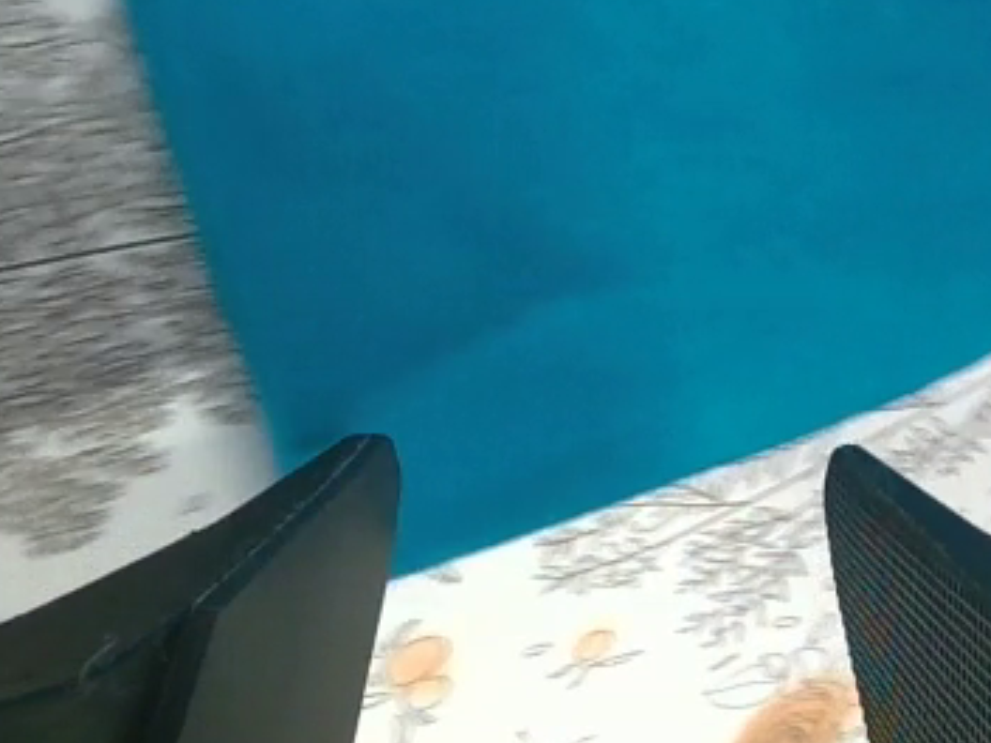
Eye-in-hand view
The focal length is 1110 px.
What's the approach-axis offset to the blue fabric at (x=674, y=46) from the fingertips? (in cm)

roughly 6.0 cm

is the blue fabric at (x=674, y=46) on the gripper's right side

yes

